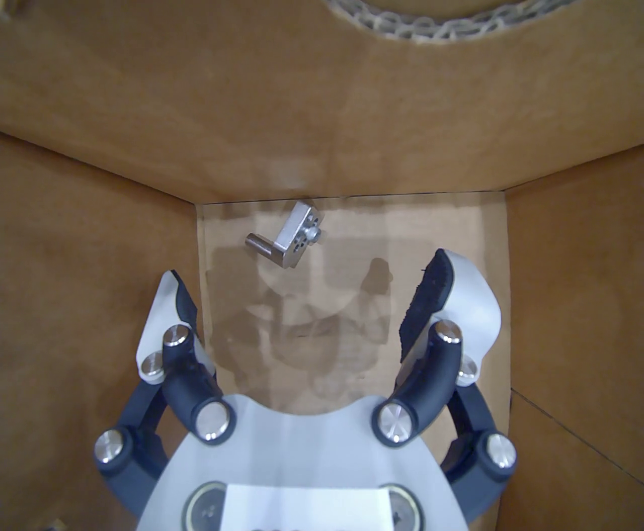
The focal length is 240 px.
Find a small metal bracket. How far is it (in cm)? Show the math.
Location: (287, 237)
Opposite edges: (265, 257), (311, 205)
Apparent size = √((311 − 265)² + (257 − 205)²) = 69 px
Physical size ≈ 4.4 cm
Distance = focal length × physical size / apparent size = 240 × 4.4 / 69 = 15.3 cm
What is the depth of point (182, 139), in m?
0.07
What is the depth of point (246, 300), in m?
0.17
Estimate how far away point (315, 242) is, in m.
0.16
